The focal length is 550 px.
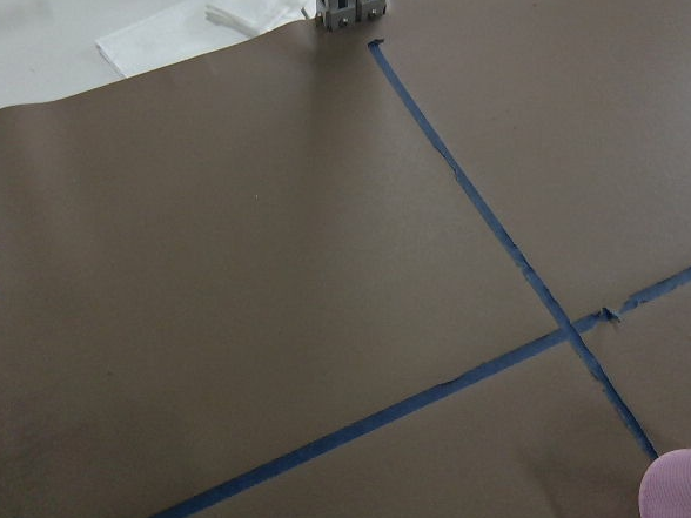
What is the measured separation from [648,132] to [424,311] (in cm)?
28.0

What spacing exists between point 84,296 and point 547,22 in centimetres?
51.9

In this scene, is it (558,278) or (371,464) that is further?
(558,278)

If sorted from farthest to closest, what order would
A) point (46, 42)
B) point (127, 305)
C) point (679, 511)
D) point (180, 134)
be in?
point (46, 42) → point (180, 134) → point (127, 305) → point (679, 511)

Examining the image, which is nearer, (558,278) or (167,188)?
(558,278)

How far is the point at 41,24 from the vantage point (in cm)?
72.5

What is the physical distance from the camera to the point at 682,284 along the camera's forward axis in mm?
429

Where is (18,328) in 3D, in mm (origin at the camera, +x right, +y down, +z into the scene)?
(-251, 53, 419)

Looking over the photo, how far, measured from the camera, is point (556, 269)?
436mm

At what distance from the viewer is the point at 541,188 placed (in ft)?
1.55

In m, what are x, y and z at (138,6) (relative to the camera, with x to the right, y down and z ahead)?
(-0.282, -0.344, 0.739)

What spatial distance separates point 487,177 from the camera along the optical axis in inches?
18.82

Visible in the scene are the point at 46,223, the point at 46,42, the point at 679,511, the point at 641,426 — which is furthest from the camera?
the point at 46,42

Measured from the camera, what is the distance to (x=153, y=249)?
1.474 ft

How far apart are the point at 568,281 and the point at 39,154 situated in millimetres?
473

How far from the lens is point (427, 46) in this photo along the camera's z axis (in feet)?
1.82

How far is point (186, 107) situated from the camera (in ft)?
1.71

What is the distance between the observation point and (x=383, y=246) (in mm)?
448

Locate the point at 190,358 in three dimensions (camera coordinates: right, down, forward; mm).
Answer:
(-115, 74, 406)

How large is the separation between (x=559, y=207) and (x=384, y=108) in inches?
7.20

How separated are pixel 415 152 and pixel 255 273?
18.1 cm

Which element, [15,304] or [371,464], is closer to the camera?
[371,464]

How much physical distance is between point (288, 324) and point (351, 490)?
12.6 centimetres
